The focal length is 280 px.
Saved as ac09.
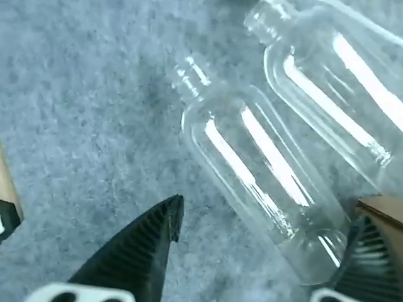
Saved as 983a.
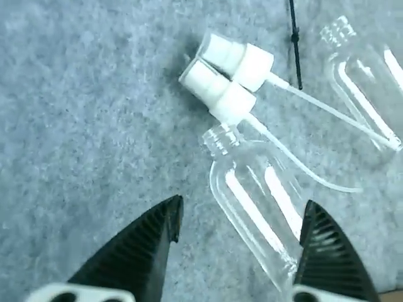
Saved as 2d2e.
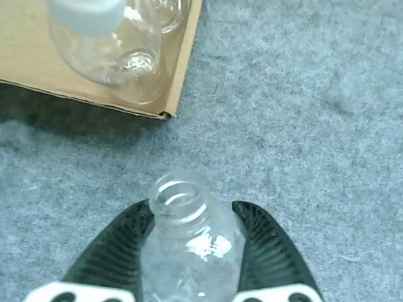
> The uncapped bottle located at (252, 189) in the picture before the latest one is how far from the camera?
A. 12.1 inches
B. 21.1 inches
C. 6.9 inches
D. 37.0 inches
C
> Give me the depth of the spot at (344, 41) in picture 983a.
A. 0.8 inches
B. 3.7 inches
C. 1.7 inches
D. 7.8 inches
D
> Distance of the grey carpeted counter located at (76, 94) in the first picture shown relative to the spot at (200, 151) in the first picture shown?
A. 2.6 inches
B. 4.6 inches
A
